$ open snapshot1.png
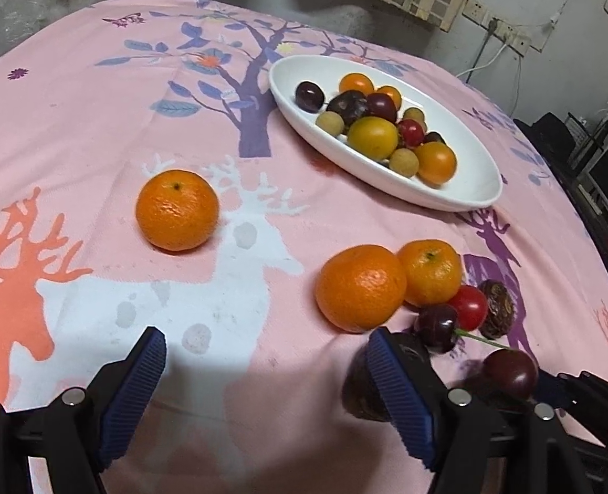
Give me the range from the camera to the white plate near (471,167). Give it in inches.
12.6 inches
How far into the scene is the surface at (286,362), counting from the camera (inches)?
5.7 inches
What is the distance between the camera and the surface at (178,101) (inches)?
9.7 inches
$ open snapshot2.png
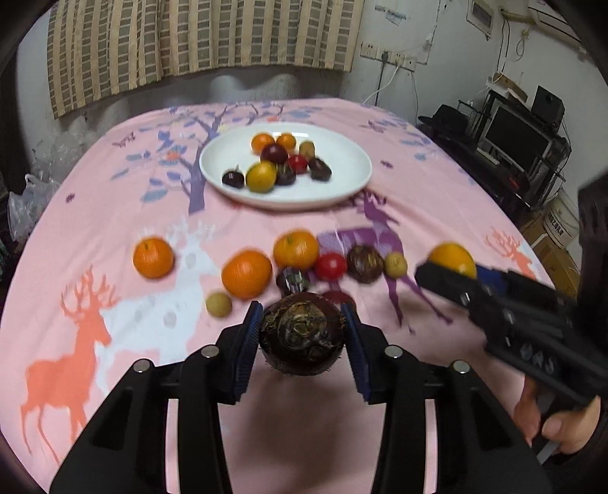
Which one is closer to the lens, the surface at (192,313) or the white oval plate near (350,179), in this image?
The surface at (192,313)
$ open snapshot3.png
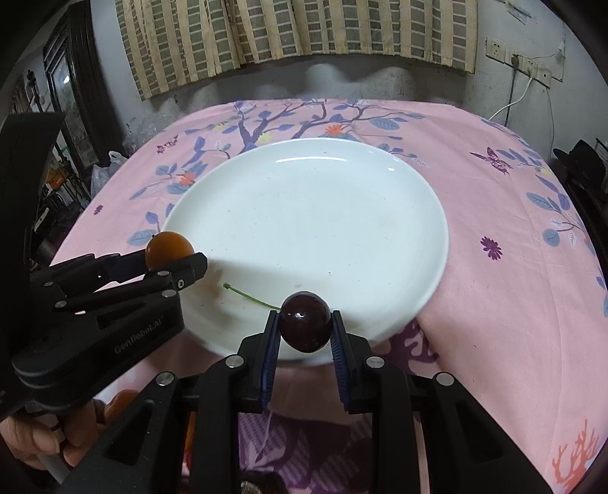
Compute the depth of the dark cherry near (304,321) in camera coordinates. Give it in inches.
4.2 inches
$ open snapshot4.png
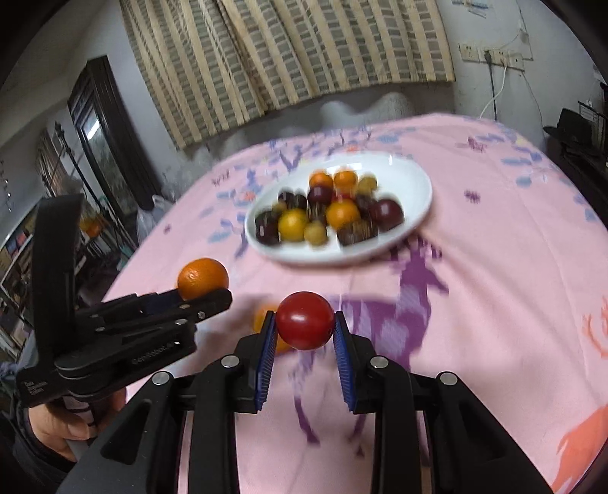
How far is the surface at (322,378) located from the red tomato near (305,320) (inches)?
3.6 inches
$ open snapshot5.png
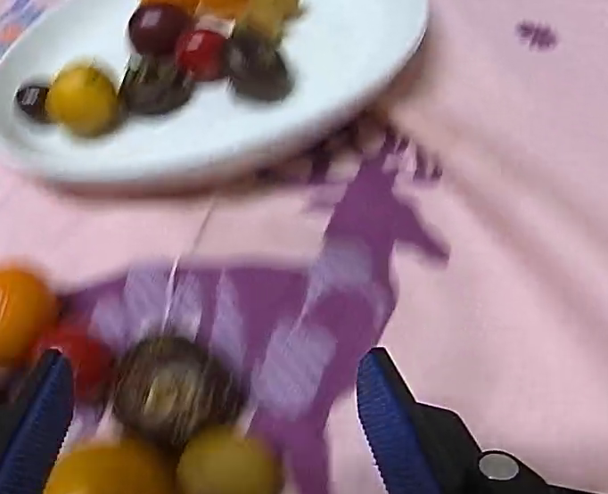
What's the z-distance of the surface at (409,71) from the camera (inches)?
10.4 inches
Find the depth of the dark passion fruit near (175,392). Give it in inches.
6.3 inches
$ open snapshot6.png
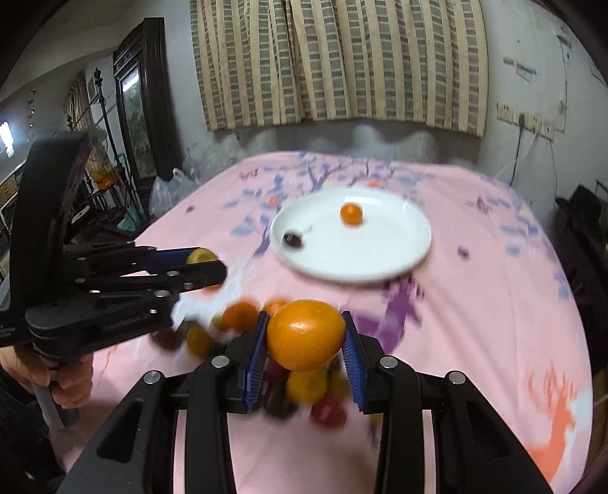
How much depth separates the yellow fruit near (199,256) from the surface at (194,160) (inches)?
48.7 inches
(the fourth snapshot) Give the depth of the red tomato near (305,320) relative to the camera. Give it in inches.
4.2 inches
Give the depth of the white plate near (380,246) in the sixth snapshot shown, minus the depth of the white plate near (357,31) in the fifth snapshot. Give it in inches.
2.5 inches
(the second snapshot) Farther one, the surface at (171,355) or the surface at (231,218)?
The surface at (231,218)
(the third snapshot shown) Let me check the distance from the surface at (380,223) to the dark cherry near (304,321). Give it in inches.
5.2 inches
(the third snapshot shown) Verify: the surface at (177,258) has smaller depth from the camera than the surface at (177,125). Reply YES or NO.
YES
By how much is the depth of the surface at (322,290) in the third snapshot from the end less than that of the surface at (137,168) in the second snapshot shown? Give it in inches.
3.9 inches
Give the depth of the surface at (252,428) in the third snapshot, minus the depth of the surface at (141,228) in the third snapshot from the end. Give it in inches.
-37.4 inches
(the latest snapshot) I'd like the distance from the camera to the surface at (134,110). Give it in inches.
42.3 inches
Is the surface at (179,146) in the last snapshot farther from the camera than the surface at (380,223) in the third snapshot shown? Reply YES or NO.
YES
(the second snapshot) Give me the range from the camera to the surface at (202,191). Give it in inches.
11.6 inches
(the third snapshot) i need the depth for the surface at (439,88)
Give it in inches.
23.0 inches
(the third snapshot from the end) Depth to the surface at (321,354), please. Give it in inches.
7.3 inches
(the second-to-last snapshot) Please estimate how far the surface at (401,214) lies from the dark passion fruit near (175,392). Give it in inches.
4.4 inches
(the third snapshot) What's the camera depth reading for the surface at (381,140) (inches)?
11.4 inches
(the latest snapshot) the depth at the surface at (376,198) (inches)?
16.9 inches
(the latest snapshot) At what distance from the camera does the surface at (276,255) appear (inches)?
14.4 inches
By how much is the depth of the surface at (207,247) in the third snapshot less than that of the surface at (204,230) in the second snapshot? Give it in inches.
1.4 inches
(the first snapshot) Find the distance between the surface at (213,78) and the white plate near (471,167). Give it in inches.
11.5 inches
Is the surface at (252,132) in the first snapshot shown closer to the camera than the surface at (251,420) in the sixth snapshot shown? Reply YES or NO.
NO
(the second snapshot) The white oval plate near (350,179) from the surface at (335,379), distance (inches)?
10.6 inches
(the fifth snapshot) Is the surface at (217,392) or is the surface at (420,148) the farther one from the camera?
The surface at (420,148)
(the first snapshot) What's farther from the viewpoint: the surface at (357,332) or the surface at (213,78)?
The surface at (213,78)
